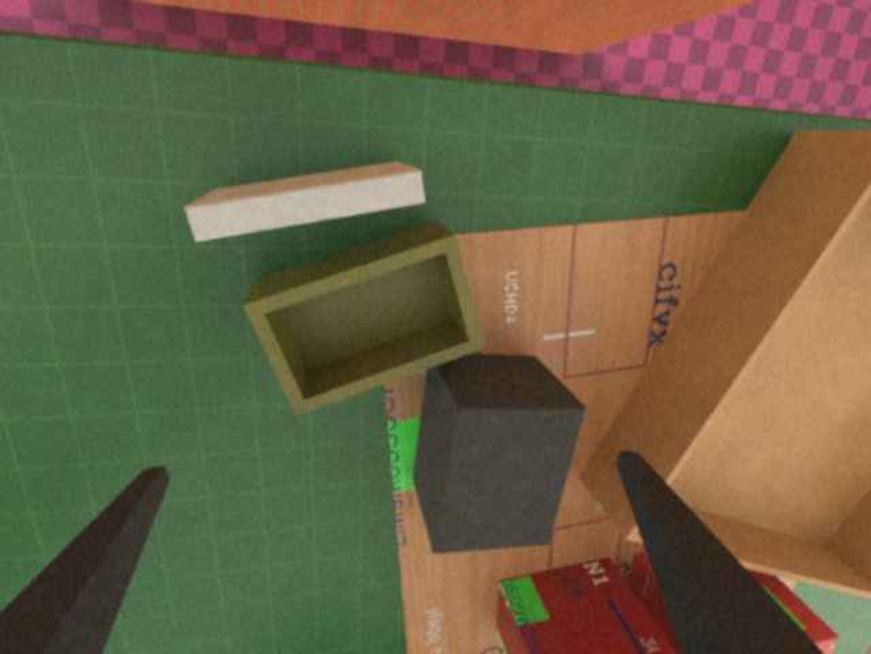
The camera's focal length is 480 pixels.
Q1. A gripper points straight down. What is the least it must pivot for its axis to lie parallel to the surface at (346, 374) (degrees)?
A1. 0 degrees

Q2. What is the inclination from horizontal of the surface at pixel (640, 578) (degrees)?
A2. 90 degrees

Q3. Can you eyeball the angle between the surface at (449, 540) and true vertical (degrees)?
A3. 90 degrees

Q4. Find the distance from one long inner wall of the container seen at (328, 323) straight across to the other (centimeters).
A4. 4 centimeters

